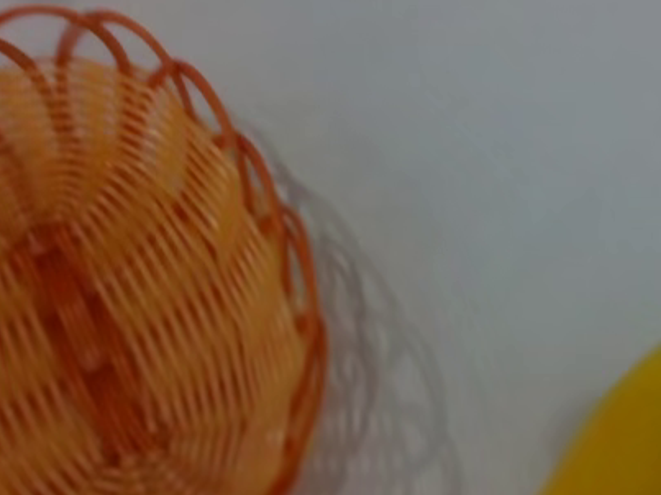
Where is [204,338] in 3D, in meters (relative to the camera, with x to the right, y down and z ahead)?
(-0.033, 0.024, 0.259)

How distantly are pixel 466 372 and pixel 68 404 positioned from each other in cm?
10.4

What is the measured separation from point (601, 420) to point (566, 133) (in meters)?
0.100

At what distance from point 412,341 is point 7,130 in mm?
138

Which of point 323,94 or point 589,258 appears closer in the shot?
point 589,258

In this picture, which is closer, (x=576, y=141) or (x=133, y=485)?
(x=133, y=485)

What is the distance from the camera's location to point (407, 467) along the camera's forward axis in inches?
9.58

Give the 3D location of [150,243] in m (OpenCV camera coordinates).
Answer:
(-0.051, -0.001, 0.281)

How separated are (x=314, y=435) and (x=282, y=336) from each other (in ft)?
0.107

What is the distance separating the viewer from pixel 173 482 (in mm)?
241

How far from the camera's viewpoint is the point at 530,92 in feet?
0.978

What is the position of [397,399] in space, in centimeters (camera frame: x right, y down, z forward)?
(1.7, 3.9, 25.3)

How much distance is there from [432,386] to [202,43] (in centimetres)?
14.6

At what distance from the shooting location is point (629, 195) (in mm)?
274

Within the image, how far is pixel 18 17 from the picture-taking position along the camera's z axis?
34.9 cm

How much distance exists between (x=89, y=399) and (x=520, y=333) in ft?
0.373

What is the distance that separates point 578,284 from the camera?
26.2 cm

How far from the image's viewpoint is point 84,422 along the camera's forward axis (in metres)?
0.257

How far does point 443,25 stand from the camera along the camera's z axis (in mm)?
318

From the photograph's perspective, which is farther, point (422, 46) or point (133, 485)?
point (422, 46)

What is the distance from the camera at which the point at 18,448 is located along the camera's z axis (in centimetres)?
25.2
